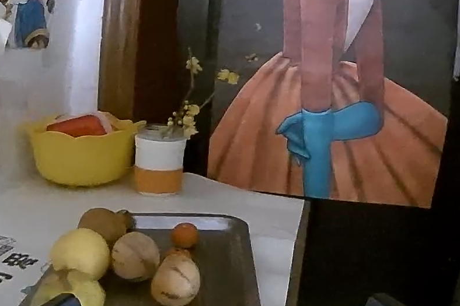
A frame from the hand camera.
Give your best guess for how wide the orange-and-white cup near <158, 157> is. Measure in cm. About 7.8 centimeters.
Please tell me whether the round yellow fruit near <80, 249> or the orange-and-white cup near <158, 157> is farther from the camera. The orange-and-white cup, it's more distant.
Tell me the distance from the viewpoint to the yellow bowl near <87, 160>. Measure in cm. Depth: 66.9 centimeters.
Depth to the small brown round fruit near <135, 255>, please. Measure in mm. Approximately 407 millimeters.
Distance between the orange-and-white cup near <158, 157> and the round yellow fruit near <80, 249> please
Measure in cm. About 31.4 centimeters apart.
